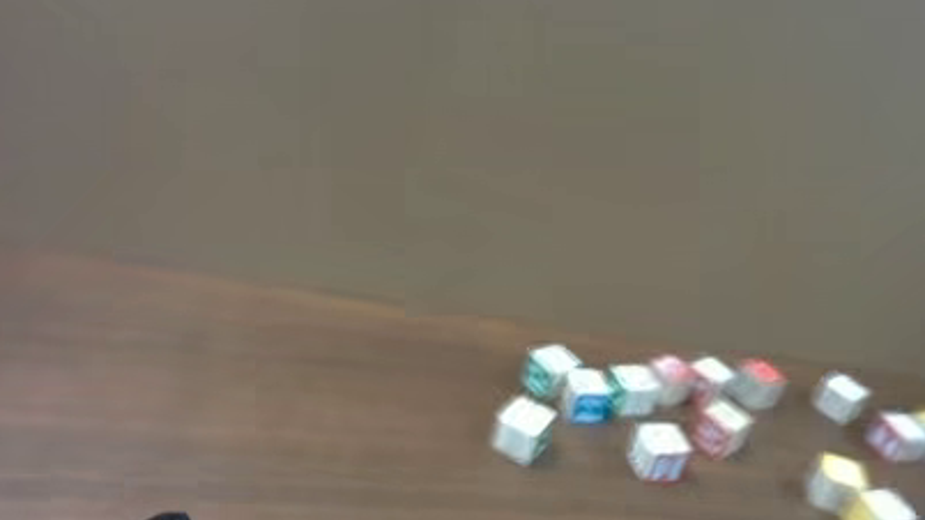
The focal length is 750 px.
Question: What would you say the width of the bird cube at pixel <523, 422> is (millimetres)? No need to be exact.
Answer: 42 millimetres

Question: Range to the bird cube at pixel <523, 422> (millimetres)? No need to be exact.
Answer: 522 millimetres

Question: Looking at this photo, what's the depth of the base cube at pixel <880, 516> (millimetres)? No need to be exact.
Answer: 533 millimetres

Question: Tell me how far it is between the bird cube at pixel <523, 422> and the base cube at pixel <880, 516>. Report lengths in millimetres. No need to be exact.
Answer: 264 millimetres

